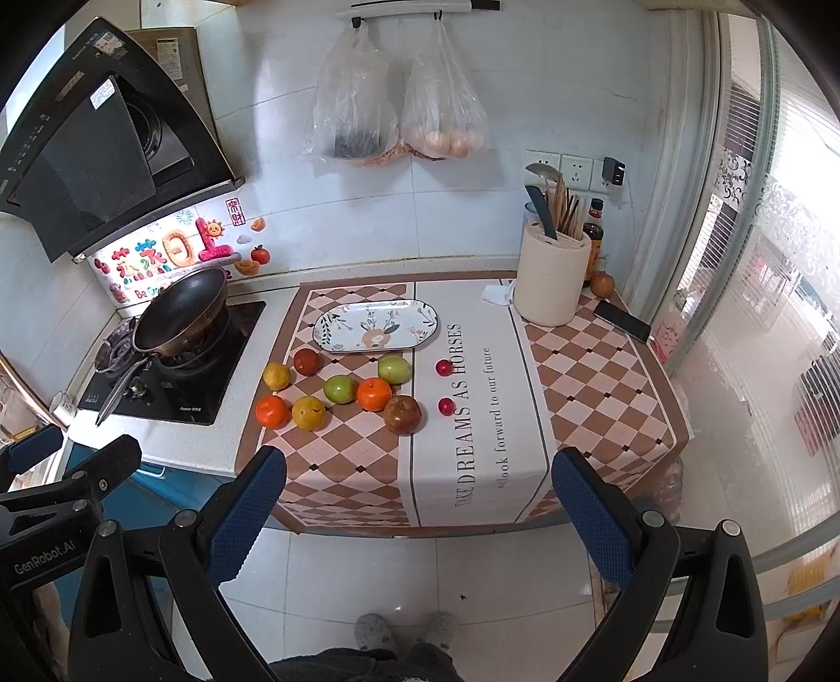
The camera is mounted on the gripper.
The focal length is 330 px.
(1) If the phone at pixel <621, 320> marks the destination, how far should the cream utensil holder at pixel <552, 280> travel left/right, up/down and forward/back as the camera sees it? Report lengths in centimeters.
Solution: 23.0 right, 6.8 down, 7.5 forward
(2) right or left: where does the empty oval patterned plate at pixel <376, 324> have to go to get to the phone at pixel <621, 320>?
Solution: right
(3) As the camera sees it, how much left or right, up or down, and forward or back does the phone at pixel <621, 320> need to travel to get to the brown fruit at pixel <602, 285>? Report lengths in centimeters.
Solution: 2.2 left, 9.7 up, 4.6 forward
